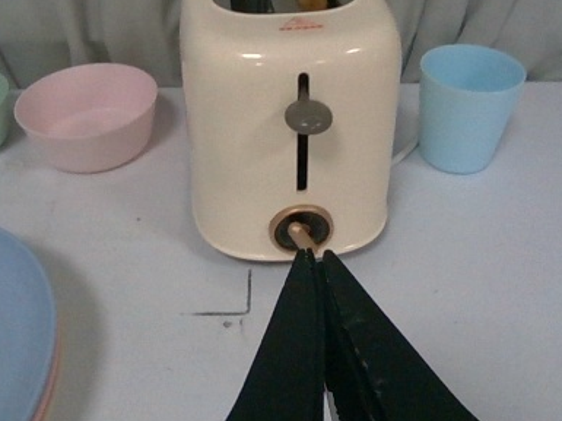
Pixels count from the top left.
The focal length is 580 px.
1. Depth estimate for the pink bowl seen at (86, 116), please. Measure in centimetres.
53.3 cm
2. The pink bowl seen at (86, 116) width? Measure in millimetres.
112 mm
